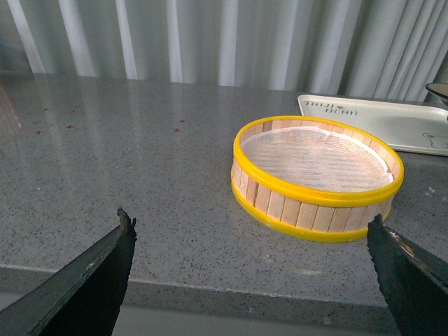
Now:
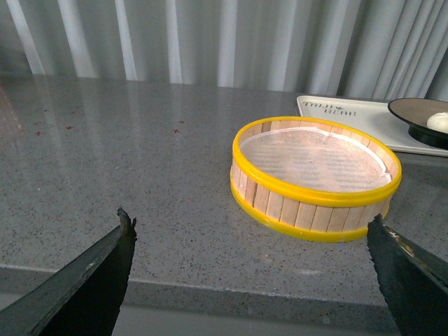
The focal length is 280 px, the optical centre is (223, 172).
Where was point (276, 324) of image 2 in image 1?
[277, 325]
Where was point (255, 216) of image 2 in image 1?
[256, 216]
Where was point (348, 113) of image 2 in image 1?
[349, 112]
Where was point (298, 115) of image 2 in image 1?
[299, 114]
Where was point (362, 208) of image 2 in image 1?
[364, 208]
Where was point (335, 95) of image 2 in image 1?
[336, 94]
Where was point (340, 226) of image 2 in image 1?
[342, 226]
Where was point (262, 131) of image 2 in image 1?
[263, 130]
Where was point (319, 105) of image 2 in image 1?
[320, 104]
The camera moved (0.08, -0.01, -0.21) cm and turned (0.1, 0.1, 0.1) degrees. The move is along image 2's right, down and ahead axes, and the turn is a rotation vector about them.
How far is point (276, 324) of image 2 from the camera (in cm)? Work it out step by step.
Match in image 1: (277, 325)
Lens distortion: small
With the camera's turn undone = (277, 325) rotated by (-0.1, -0.1, -0.1) degrees = (277, 325)
Shift in x = 277 - 276 = 1 px, too small to triangulate
Estimated depth ≈ 27.7 cm
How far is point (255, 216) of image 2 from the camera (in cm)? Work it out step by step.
Match in image 1: (256, 216)
Lens distortion: small
With the camera's turn undone = (256, 216) rotated by (-0.1, -0.1, -0.1) degrees = (256, 216)
Shift in x = 256 - 255 = 1 px, too small to triangulate
Estimated depth ≈ 34.7 cm
